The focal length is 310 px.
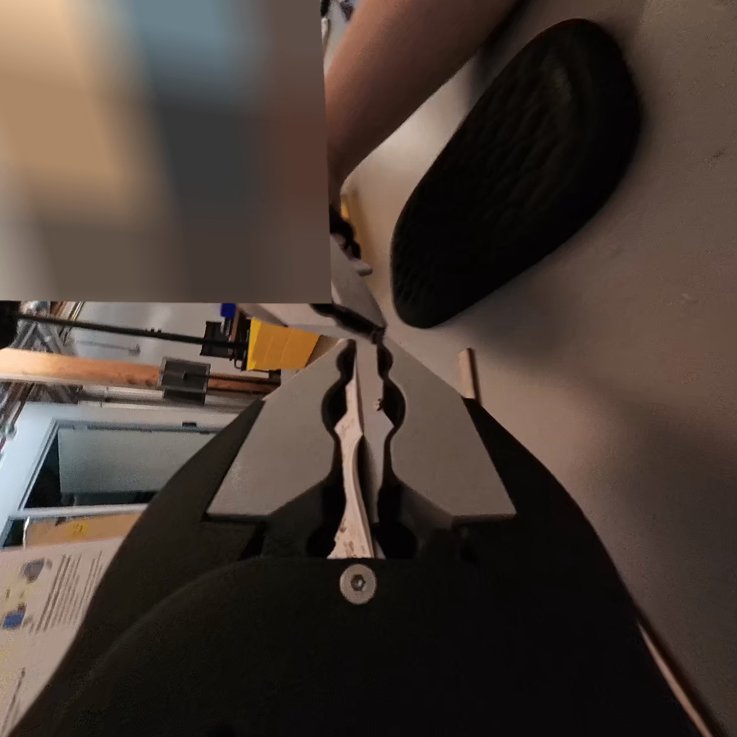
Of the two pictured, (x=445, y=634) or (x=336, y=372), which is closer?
(x=445, y=634)

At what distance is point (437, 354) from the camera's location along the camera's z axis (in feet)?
0.776

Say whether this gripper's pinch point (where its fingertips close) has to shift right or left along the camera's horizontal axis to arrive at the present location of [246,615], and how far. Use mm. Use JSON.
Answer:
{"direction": "left", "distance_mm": 18}

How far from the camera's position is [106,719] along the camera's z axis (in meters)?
0.038

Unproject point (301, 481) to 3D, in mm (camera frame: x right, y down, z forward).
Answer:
(-15, 26, 71)

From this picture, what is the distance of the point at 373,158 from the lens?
419mm

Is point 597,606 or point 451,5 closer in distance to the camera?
point 597,606

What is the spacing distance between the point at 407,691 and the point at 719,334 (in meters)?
0.139

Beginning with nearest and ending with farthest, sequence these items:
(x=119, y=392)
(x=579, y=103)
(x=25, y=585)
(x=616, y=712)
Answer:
(x=616, y=712)
(x=579, y=103)
(x=25, y=585)
(x=119, y=392)

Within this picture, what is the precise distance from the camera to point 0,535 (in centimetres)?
272.6

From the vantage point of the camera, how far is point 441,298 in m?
0.215

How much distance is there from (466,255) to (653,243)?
0.294ft

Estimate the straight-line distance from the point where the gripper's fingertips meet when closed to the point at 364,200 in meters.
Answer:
0.352

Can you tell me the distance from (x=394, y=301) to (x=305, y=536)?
22.7cm

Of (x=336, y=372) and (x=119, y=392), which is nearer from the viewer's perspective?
(x=336, y=372)

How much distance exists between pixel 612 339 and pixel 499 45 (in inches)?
9.23

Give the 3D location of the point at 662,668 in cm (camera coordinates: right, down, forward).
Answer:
(9.7, 9.8, 10.2)

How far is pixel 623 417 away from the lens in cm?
12.4

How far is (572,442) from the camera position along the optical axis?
0.140 meters

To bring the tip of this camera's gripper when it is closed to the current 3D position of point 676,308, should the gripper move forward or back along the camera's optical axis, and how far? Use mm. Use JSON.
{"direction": "back", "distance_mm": 39}

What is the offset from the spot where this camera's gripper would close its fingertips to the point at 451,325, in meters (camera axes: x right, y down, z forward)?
(0.061, -0.017, 0.073)

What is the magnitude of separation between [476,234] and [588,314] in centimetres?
8.0

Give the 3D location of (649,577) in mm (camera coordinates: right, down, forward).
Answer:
(100, 75, 110)

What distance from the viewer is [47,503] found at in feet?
11.053

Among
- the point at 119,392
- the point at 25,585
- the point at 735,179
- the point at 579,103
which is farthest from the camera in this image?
the point at 119,392

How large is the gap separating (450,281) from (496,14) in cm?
18.0

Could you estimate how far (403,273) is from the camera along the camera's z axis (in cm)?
26.2
